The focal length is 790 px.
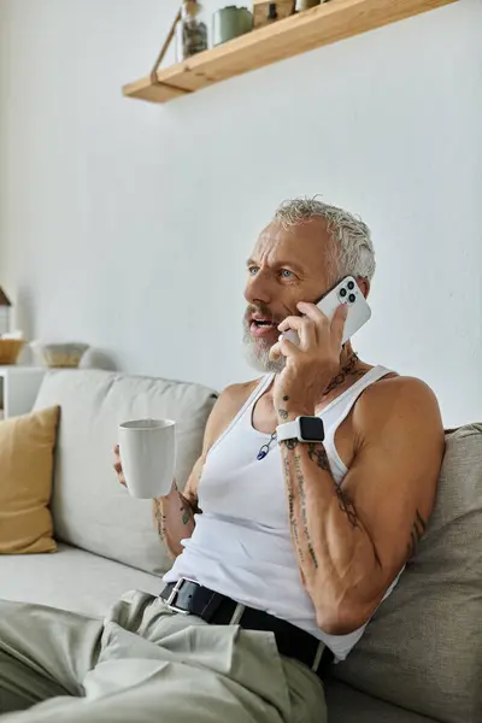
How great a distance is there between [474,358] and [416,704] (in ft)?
2.43

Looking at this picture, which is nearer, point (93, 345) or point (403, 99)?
point (403, 99)

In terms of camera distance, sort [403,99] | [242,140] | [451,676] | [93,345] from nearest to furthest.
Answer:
1. [451,676]
2. [403,99]
3. [242,140]
4. [93,345]

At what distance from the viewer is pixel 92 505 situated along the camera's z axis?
2086mm

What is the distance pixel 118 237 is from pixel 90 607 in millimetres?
1401

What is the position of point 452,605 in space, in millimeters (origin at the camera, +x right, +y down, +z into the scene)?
(331, 382, 1241)

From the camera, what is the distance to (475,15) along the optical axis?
1660 millimetres

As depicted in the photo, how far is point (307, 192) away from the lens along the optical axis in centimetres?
204

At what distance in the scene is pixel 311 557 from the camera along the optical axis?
1182 millimetres

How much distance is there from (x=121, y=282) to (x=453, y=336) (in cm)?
134

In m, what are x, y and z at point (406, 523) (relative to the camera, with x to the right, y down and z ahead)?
(0.25, 0.25, 1.21)

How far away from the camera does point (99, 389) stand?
2232mm

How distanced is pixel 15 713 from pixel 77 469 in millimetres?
1197

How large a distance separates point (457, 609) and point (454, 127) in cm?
102

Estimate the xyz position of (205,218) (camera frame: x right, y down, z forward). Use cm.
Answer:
(-11, -43, 238)

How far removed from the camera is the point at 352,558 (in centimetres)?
115

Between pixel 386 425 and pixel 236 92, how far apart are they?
52.7 inches

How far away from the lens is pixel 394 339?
1.84 m

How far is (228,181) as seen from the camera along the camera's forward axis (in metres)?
2.29

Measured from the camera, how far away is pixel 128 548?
196 centimetres

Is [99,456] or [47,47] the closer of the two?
[99,456]

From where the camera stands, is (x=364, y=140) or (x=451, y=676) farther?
(x=364, y=140)

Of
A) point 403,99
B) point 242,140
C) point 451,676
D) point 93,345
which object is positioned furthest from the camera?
point 93,345
